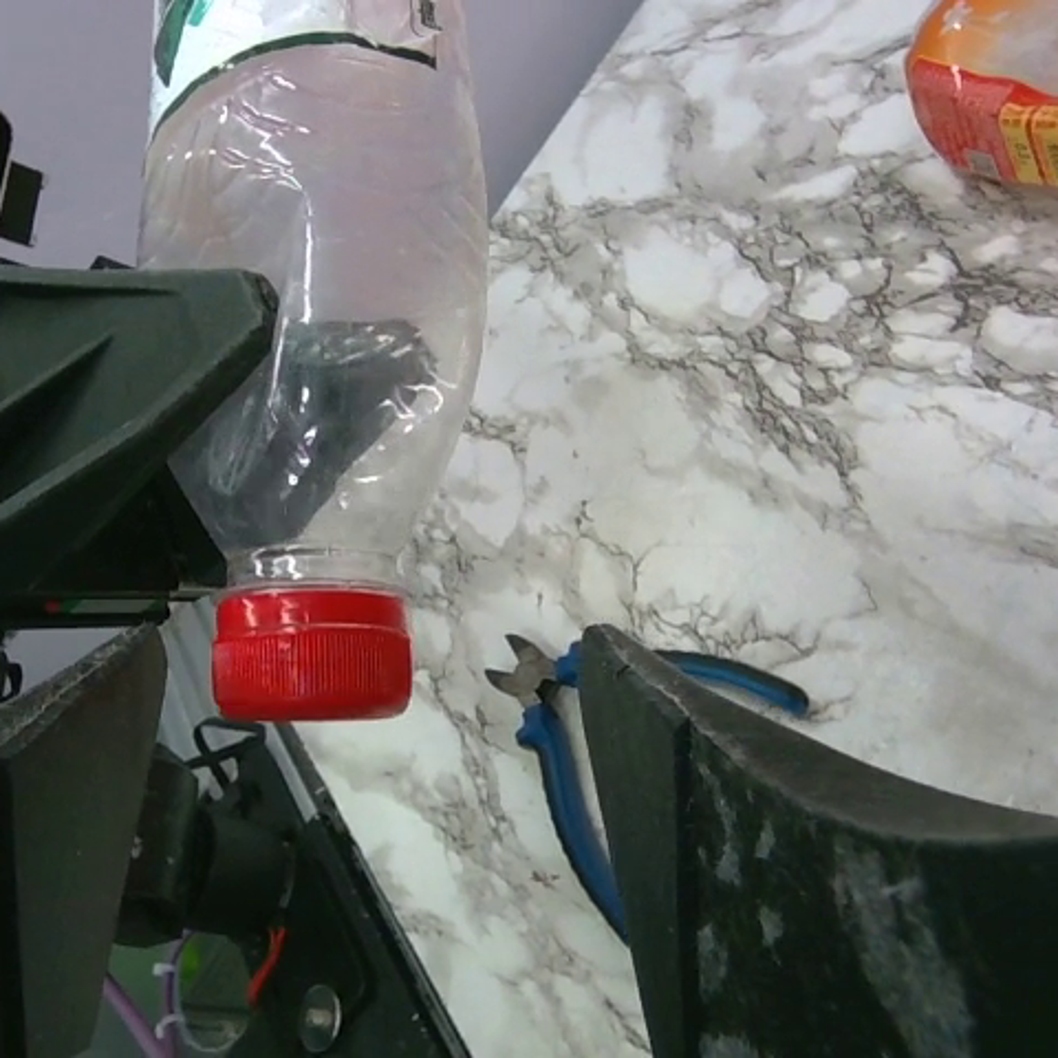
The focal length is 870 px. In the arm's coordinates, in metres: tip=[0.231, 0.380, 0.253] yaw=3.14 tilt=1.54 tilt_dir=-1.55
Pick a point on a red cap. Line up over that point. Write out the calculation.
Red cap: at (314, 653)
Going straight down, the gripper lands at: (871, 909)
Error right in the picture ~ 0.004 m
Error up in the picture ~ -0.008 m, ignoring height (the point only appears above the landing spot because of the viewpoint)
Picture right, in the arm's axes = (cos(yaw), sin(yaw)) = (cos(3.14), sin(3.14)) = (-1.000, 0.002)
Picture up, in the arm's axes = (-sin(yaw), cos(yaw)) = (-0.002, -1.000)
Move = error right * picture right + error up * picture up = 0.004 * (-1.000, 0.002) + (-0.008) * (-0.002, -1.000) = (-0.004, 0.008) m
Goal = tip + move = (0.231, 0.380) + (-0.004, 0.008) = (0.227, 0.388) m
Distance to move = sqrt((-0.004)**2 + 0.008**2) = 0.009 m
Already lined up (within 0.02 m)? 0.009 < 0.02, so yes
